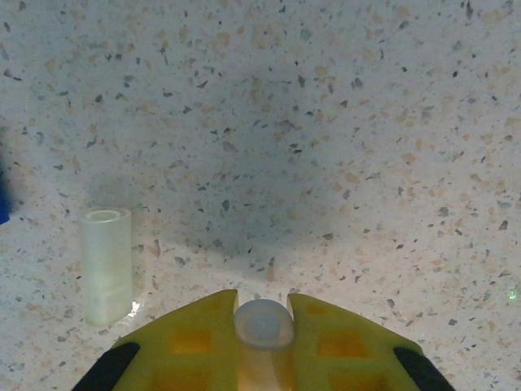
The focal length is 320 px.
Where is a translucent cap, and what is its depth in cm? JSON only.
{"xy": [107, 265], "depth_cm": 11.0}
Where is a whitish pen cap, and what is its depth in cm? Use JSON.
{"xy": [261, 324], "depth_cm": 7.1}
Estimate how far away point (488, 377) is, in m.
0.124
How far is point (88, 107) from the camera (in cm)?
9.6
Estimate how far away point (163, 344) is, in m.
0.063
